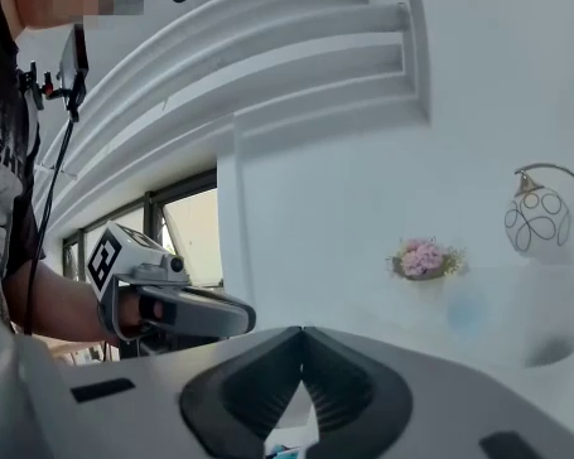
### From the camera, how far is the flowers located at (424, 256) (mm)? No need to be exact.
261

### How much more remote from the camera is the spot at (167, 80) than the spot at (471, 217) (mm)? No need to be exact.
176

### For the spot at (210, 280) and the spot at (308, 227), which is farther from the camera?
spot at (210, 280)

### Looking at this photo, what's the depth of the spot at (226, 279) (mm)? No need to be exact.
810

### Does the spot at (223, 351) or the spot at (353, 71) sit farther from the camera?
spot at (353, 71)

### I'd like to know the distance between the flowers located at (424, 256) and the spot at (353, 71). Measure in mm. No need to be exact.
1042

